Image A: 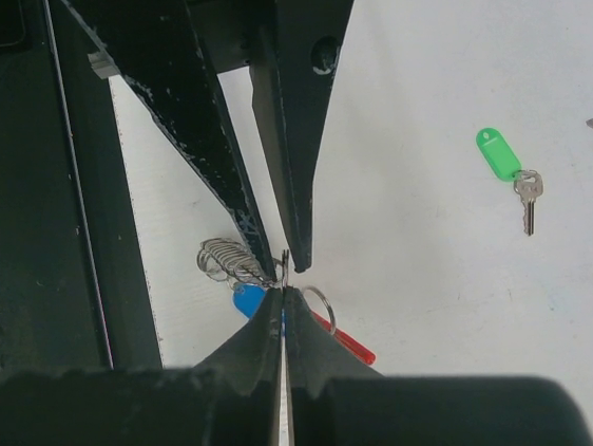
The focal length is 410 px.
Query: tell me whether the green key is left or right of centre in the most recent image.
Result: right
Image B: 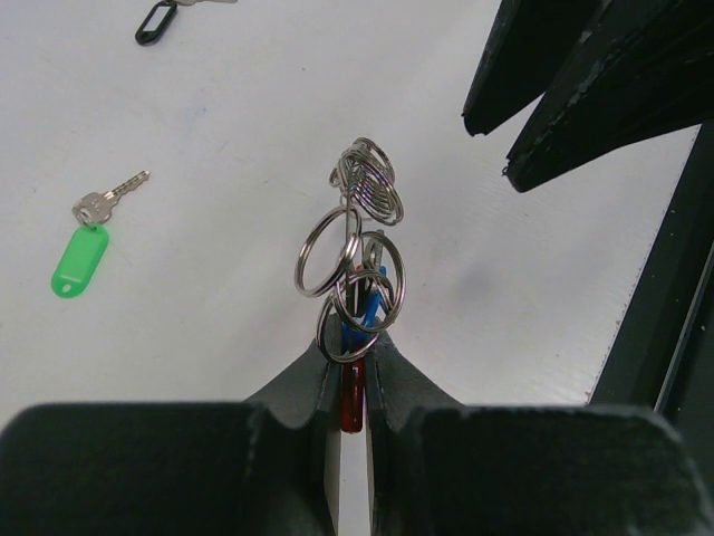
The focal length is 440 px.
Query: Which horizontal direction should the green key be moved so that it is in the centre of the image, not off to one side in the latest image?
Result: right
